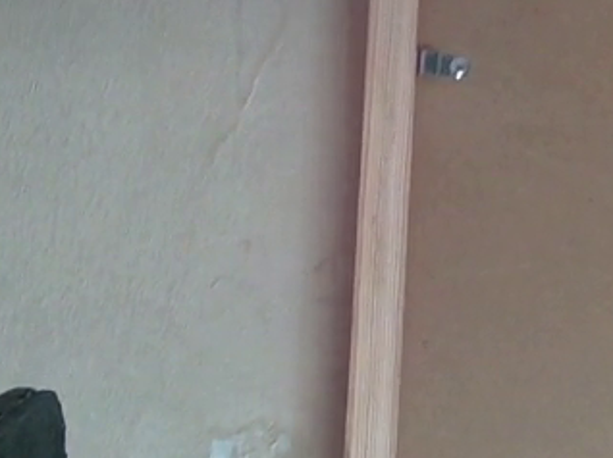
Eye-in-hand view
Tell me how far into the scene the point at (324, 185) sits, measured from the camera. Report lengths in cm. about 23.9 cm
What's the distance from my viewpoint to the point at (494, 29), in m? about 0.249 m
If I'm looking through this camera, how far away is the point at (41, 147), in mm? about 203 mm
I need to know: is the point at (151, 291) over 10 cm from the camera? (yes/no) yes
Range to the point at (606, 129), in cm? about 25.2 cm
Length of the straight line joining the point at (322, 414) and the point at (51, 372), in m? about 0.082 m
